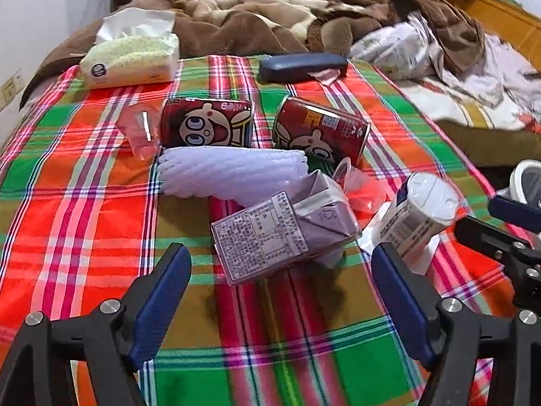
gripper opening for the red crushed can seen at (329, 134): 0.05 m
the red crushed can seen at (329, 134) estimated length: 0.08 m
